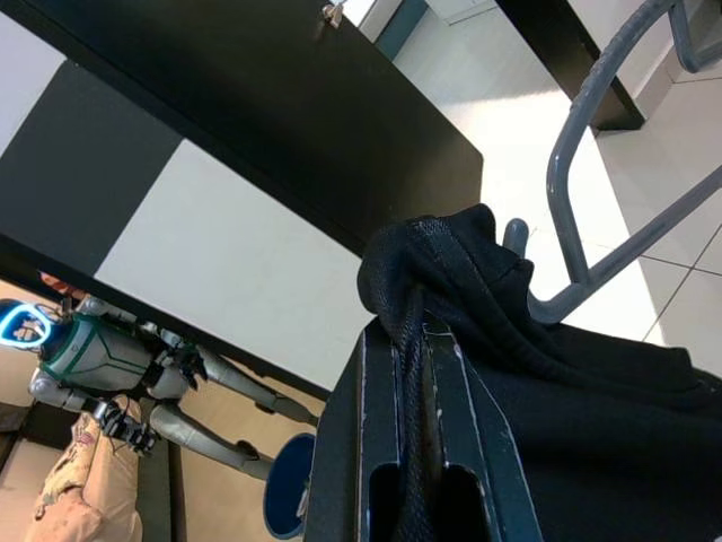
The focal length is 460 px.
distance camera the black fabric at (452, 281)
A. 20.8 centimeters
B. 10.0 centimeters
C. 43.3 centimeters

B.

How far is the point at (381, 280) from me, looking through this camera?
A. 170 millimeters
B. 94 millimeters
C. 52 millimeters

B.

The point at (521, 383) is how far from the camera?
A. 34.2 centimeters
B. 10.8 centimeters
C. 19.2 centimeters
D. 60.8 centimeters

B.

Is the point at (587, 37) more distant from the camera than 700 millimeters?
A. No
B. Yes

B.

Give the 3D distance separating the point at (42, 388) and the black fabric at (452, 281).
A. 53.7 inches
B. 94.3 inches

A.

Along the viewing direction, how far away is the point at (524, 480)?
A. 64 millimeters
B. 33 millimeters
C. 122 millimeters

A.

